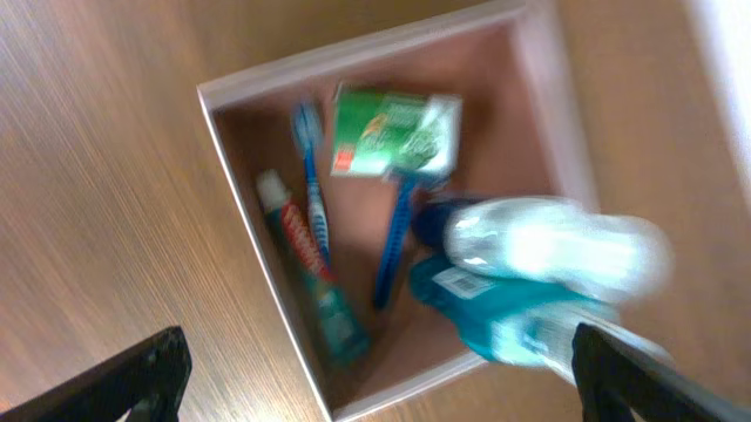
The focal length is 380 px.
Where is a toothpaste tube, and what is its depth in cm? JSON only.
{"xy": [347, 344], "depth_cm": 27.9}
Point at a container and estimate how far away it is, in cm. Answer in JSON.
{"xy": [481, 53], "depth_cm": 27.7}
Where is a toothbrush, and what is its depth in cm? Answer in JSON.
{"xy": [306, 123], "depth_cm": 26.0}
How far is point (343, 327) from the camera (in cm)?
27.7
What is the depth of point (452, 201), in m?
0.271
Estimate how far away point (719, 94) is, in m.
0.322
